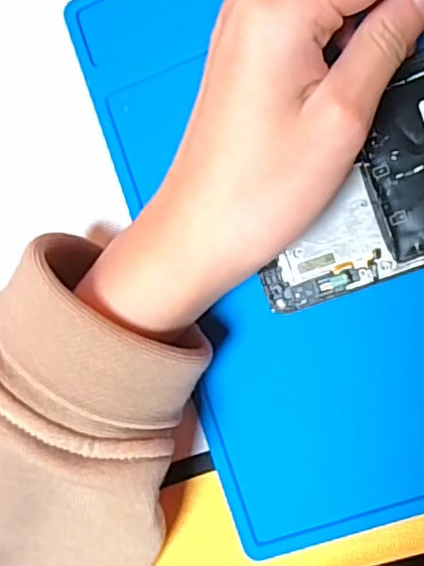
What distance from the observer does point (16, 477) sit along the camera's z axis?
8.73 inches

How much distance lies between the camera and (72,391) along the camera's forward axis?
7.95 inches

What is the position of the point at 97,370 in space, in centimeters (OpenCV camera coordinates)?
(-3.2, 2.5, 20.0)

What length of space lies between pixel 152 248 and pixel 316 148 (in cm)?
5.9

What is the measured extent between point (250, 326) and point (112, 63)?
11.8cm

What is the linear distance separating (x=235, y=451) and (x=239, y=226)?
9.8cm

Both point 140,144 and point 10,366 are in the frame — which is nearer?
point 10,366

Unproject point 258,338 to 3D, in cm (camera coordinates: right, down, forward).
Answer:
(1.9, 2.0, 24.4)

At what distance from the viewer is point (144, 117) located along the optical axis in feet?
0.84

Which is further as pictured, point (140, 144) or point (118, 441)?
point (140, 144)

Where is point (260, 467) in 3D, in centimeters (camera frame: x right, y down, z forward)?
(2.0, 6.9, 24.9)

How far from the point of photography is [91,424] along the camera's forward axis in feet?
0.67

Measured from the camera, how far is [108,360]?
20.0 centimetres

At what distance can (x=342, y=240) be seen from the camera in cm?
22.9

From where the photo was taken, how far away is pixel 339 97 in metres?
0.18

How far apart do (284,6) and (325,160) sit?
4.5 centimetres

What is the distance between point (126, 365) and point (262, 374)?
64 mm

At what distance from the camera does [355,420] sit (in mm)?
239

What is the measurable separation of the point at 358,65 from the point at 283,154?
0.04 m

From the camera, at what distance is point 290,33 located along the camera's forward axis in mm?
171
